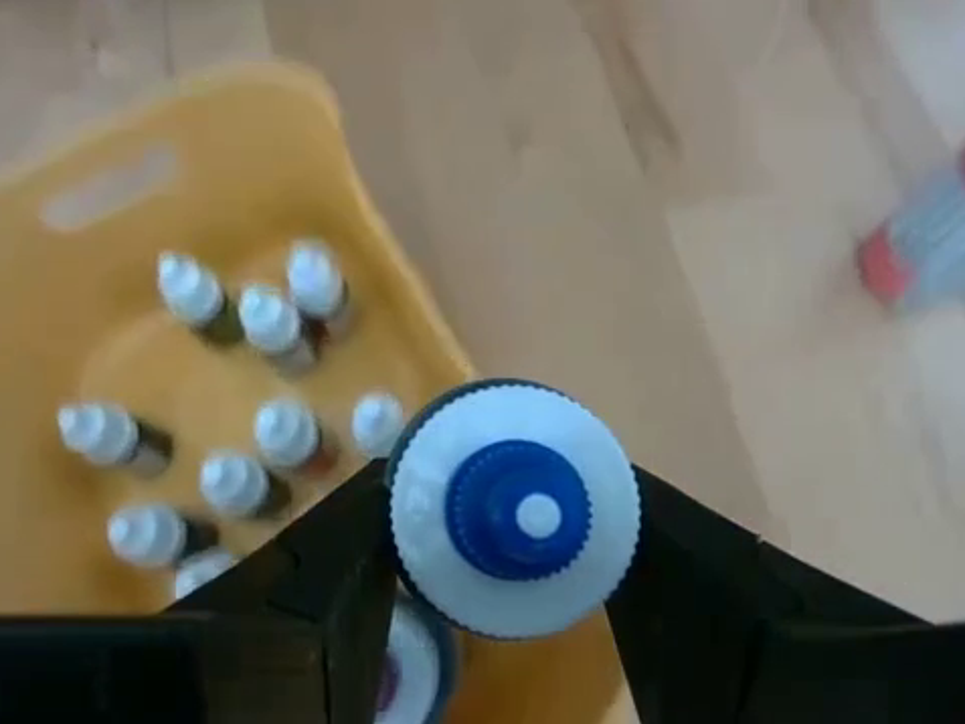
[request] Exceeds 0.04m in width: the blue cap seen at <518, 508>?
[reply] no
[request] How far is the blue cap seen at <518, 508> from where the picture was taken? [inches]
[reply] 2.7in
